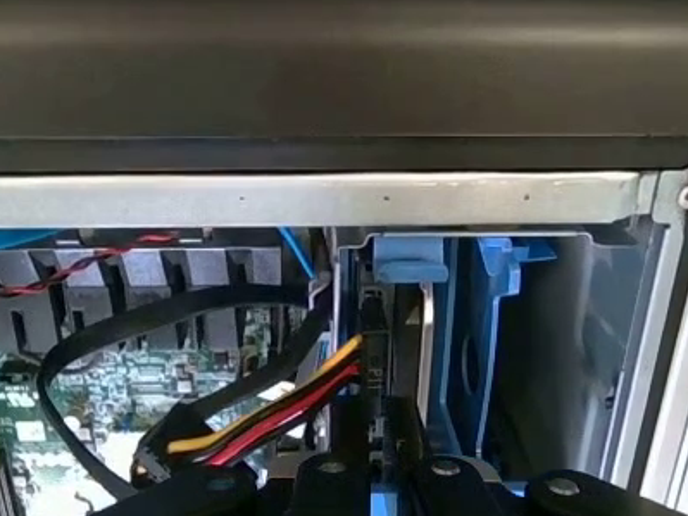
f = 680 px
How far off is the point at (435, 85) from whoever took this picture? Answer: 12.4 centimeters
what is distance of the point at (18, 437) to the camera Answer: 33.6 centimeters
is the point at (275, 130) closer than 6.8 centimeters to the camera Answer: nope
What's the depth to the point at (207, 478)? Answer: 10.3 centimeters
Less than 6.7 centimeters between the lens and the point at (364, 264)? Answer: nope
